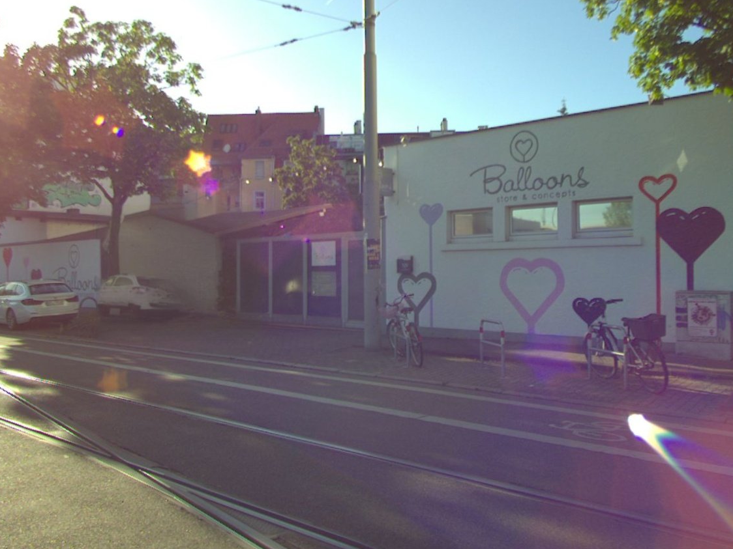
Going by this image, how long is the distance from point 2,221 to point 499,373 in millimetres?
23109

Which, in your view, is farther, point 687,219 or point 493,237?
point 493,237

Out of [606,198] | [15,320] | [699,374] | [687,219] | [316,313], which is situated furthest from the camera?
[15,320]

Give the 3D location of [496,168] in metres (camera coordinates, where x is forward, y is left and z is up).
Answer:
(12.94, -2.58, 2.04)

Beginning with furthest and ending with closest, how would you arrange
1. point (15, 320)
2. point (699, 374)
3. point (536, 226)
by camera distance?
point (15, 320), point (536, 226), point (699, 374)

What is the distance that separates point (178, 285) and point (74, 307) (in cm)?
325

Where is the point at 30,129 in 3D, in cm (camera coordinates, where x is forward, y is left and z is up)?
(1587, 833, 350)

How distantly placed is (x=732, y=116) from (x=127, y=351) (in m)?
12.4

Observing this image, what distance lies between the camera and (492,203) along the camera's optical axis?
13.0 m

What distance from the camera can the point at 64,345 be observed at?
15.4m

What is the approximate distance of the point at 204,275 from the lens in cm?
1922

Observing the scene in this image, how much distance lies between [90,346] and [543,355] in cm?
1061

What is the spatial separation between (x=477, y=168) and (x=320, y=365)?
16.8 ft

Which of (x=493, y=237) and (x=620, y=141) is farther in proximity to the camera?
(x=493, y=237)

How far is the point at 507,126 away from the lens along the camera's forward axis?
41.8ft

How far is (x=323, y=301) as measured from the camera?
1642 cm

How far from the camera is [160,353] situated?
1381 cm

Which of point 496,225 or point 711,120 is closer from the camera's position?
point 711,120

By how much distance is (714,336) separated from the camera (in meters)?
10.3

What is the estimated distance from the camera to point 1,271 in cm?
2902

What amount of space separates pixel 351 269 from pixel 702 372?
27.6 ft

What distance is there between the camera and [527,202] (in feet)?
41.1

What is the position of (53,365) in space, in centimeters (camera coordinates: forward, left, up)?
(1136, 551, -155)
